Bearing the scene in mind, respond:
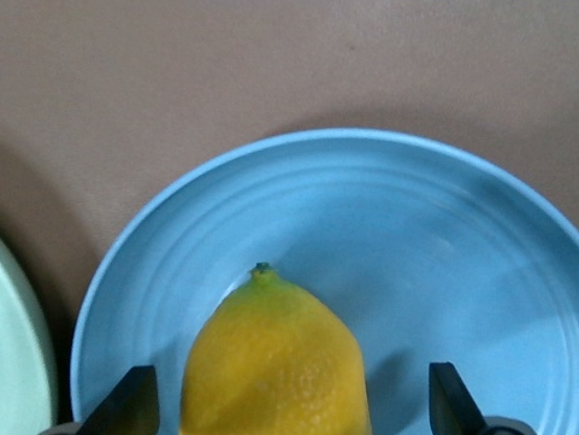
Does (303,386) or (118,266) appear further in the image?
(118,266)

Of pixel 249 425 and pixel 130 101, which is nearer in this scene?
pixel 249 425

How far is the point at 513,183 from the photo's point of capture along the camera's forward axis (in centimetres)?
13.4

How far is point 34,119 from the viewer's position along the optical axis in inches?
7.19

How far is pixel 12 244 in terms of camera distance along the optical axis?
0.195 m

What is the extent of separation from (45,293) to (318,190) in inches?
4.84

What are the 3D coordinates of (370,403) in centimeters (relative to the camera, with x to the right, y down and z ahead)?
(3.1, 7.1, 17.8)

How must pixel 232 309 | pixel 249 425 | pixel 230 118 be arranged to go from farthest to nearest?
pixel 230 118
pixel 232 309
pixel 249 425

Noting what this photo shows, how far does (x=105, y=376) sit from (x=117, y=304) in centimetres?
3.0

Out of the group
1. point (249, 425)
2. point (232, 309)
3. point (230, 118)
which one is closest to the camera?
point (249, 425)

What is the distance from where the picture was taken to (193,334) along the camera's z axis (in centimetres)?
17.9

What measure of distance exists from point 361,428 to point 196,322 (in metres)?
0.074

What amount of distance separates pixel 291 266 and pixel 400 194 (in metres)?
0.047

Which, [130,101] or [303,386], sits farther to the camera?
[130,101]

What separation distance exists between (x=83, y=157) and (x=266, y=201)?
7.7cm

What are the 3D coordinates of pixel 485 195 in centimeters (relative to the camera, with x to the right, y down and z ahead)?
(6.3, -0.7, 14.6)

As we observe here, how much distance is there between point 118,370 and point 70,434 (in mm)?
65

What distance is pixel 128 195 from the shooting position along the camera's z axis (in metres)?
0.184

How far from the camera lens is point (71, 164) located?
0.184 meters

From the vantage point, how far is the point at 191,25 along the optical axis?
6.53 inches

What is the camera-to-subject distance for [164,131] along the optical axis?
0.176 m

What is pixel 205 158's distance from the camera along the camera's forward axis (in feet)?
0.578

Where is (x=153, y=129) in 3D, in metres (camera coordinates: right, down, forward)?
(-0.050, -0.033, 0.176)
